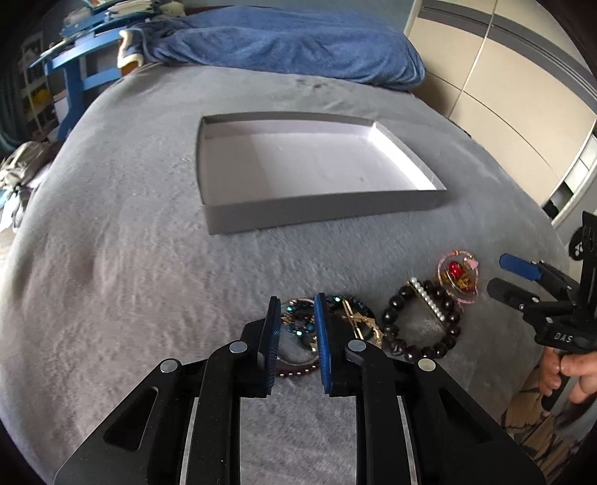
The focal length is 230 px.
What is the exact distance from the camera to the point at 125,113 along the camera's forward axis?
306mm

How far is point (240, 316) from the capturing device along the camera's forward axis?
0.15m

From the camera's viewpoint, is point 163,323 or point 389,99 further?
point 389,99

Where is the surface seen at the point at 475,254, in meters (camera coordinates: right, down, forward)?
(0.236, 0.010, 0.242)

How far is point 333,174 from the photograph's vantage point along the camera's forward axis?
0.27m

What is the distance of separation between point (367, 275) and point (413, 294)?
1.80 inches

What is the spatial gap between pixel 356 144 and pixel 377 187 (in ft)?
0.36

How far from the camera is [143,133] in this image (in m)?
0.27

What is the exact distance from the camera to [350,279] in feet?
0.62

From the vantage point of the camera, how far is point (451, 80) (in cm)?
102.2

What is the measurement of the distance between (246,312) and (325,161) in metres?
0.22

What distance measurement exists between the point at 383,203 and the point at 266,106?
326 millimetres

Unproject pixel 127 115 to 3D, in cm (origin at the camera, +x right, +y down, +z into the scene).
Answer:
(-34.0, -25.9, 30.3)

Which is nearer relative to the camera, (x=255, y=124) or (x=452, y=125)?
(x=255, y=124)

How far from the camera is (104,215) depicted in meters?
0.17

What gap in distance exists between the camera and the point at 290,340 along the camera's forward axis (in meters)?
0.15

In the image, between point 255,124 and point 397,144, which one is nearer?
point 255,124
